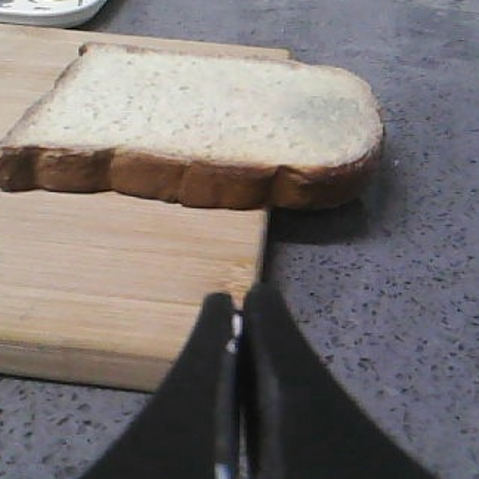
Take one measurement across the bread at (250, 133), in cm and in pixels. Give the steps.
Physical size ≈ 13.4 cm
Endpoints: (24, 114), (381, 145)
Size in the image = √((381 - 24)² + (145 - 114)²) = 358 px
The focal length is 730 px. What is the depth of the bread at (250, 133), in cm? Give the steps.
Depth = focal length · physical size / size in the image = 730 · 13.4 / 358 = 27.3 cm
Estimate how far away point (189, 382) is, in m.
0.085
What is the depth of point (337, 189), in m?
0.256
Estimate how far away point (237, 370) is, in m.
0.089
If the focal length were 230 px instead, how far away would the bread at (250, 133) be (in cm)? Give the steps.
Depth = focal length · physical size / size in the image = 230 · 13.4 / 358 = 8.6 cm
